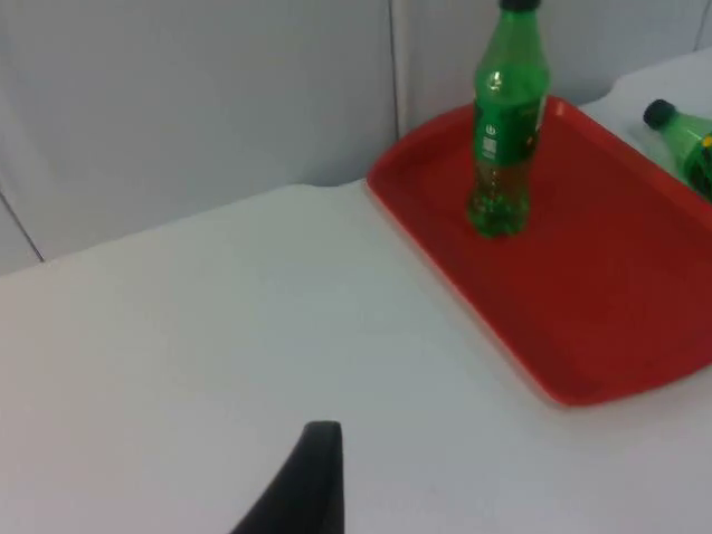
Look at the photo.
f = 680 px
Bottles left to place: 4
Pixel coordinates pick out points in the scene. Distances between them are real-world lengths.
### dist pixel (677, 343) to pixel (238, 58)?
0.451 metres

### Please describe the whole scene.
A white tabletop holds a red tray with a green, dark-capped bottle standing upright in it. Another green bottle lies on its side past the tray, partly cut off by the right edge of the view. A light grey surface rises behind the table, and a dark shape pokes in at the bottom of the picture.

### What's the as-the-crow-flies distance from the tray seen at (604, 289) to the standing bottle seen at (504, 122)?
0.175 metres

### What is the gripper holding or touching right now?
Nothing that can be seen

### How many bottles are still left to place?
4 bottles

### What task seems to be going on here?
Probably moving or arranging bottles

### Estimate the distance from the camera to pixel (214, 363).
0.593 metres

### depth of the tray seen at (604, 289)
0.604 metres

